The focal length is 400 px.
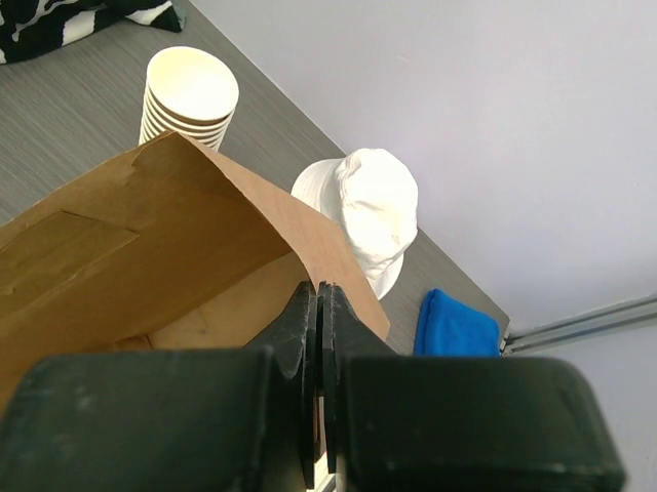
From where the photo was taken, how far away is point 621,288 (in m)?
0.612

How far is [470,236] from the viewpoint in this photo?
711 millimetres

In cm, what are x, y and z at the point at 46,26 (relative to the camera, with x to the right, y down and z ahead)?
(-39.6, -30.8, 55.7)

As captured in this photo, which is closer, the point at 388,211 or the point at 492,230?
the point at 388,211

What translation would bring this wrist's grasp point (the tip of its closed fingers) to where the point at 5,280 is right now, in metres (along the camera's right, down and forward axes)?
(-0.156, -0.001, 0.046)

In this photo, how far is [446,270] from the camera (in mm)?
749

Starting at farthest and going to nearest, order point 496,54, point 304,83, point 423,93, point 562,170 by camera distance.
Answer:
1. point 304,83
2. point 423,93
3. point 562,170
4. point 496,54

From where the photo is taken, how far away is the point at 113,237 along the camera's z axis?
0.196 meters

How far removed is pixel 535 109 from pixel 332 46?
0.320 metres

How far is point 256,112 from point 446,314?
1.542 feet

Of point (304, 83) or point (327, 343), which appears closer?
point (327, 343)

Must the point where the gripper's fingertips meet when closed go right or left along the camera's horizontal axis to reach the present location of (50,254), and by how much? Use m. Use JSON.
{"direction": "left", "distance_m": 0.130}

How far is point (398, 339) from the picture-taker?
635 mm

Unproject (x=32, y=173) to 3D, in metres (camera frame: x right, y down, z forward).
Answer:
(-0.368, -0.089, 0.491)

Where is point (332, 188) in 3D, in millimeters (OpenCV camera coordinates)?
(3, -87, 607)

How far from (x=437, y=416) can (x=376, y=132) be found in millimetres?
694

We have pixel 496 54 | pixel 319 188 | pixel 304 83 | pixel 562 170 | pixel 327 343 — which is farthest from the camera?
pixel 304 83

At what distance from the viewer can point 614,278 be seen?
0.608 m

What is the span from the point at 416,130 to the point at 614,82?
0.265 metres

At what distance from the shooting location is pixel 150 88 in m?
0.376

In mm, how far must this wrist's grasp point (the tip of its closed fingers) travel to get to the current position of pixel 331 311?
37

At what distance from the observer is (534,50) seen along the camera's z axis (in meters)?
0.492

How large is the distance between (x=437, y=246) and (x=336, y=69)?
36.7 cm

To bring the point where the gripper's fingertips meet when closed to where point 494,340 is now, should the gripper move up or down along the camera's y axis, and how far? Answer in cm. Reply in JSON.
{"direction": "down", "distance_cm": 14.6}

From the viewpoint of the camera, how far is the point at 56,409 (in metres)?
0.031

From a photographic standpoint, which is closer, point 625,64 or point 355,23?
point 625,64
